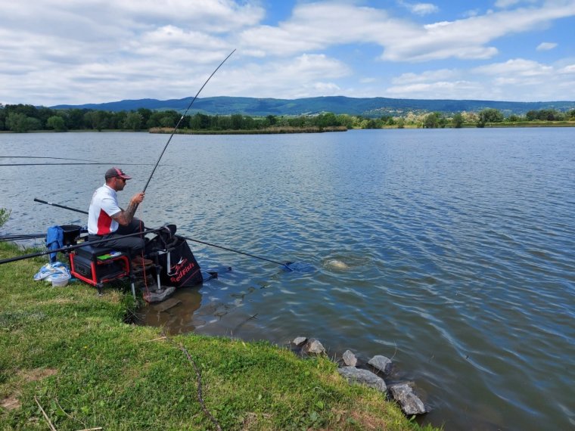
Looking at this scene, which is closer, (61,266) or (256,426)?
(256,426)

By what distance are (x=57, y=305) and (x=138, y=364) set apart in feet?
10.4

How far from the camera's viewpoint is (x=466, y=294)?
976cm

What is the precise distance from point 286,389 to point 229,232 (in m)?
10.7

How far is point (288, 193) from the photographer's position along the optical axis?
23406mm

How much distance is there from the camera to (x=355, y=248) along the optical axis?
1337 cm

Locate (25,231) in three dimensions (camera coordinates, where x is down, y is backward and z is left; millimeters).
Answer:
(645, -15664, 10901)

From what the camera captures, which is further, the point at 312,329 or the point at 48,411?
the point at 312,329

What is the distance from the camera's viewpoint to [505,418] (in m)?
5.82

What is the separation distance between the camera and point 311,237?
1471 centimetres

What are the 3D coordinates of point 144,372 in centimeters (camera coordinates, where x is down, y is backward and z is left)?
(220, -529, 200)

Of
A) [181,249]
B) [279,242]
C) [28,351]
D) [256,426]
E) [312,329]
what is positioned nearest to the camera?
[256,426]

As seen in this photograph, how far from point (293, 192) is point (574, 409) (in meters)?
18.7

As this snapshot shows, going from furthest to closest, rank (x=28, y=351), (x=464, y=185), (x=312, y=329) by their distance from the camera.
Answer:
(x=464, y=185), (x=312, y=329), (x=28, y=351)

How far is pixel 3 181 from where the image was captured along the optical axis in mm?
28359

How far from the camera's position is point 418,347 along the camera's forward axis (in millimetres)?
7664

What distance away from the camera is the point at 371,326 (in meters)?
8.48

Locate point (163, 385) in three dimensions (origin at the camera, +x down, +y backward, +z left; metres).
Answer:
(2.27, -5.03, 1.66)

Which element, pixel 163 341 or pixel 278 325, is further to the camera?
pixel 278 325

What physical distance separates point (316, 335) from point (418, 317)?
2488mm

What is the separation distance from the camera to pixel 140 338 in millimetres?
6391

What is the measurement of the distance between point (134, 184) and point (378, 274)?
69.7ft

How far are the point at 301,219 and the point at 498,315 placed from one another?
9732mm
